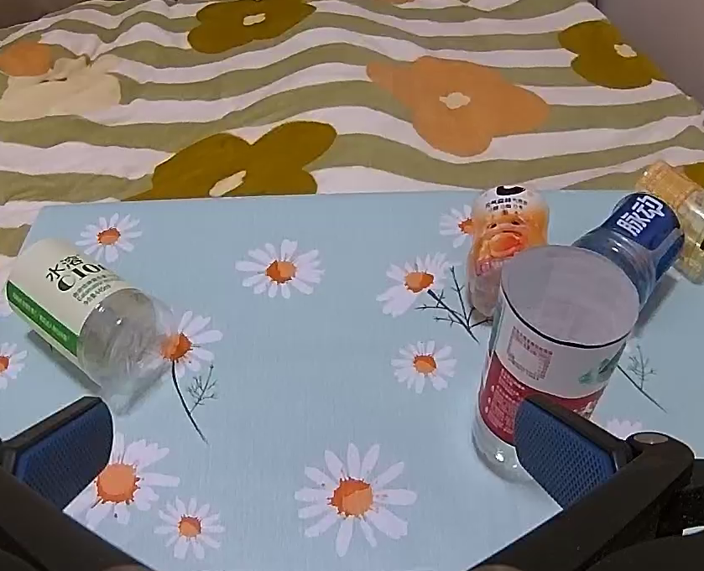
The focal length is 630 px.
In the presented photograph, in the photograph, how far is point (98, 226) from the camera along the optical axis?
1.551ft

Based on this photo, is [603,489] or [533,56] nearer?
[603,489]

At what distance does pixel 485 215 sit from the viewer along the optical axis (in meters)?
0.420

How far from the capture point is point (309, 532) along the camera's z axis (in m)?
0.309

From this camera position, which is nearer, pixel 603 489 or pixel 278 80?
pixel 603 489

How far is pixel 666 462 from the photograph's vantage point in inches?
3.54

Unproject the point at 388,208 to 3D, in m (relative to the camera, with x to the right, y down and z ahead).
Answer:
(0.029, -0.061, 0.492)

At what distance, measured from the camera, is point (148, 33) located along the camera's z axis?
1.112 meters

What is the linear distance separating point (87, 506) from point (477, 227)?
0.997 ft

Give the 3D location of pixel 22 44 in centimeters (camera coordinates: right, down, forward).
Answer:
(-64.9, -47.5, 105.1)

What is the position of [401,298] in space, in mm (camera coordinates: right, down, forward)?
(34, 9, 426)

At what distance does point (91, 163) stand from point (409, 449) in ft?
2.324

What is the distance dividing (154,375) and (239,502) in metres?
0.104

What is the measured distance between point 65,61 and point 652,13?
4.121 feet

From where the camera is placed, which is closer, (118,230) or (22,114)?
(118,230)

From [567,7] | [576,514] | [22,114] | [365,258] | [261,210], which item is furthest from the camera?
[567,7]

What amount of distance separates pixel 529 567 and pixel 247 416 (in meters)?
0.307

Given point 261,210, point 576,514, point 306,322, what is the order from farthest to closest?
point 261,210, point 306,322, point 576,514

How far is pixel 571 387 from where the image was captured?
0.262 meters

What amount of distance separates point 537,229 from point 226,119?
0.640 m

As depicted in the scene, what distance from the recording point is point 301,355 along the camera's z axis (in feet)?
1.284

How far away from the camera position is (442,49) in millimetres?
1079

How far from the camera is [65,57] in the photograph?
104.5cm
